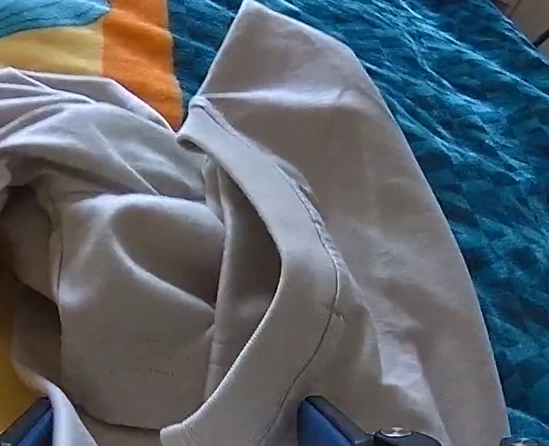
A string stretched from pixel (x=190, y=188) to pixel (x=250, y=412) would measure 3.1 inches.
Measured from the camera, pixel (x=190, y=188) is 7.3 inches away.
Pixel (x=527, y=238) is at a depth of 13.5 inches.
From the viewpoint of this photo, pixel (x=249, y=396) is 5.5 inches away.
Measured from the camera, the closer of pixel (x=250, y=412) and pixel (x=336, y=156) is pixel (x=250, y=412).
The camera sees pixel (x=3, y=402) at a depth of 6.2 inches.
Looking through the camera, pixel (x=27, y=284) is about 7.0 inches away.
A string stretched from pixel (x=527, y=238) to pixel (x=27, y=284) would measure 11.6 inches.
